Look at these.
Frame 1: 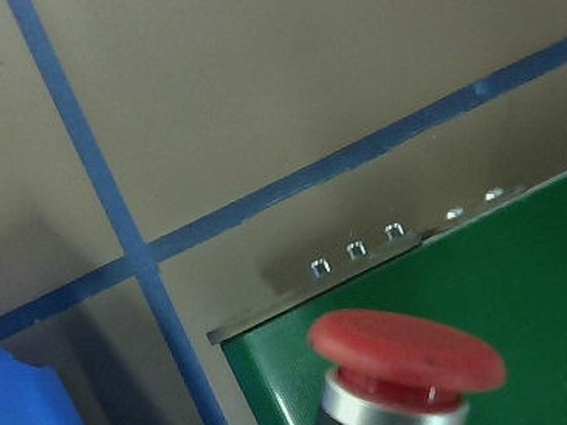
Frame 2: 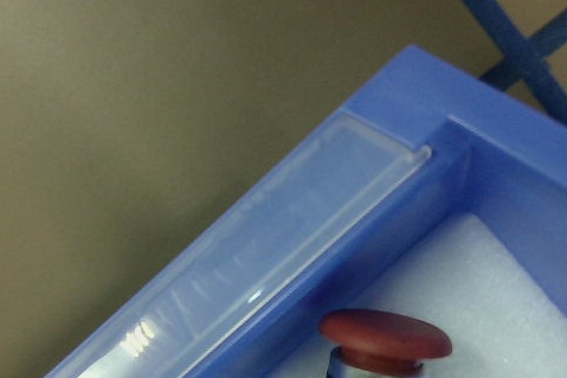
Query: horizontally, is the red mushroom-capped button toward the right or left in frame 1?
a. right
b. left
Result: a
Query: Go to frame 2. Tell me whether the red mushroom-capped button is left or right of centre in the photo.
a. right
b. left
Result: a
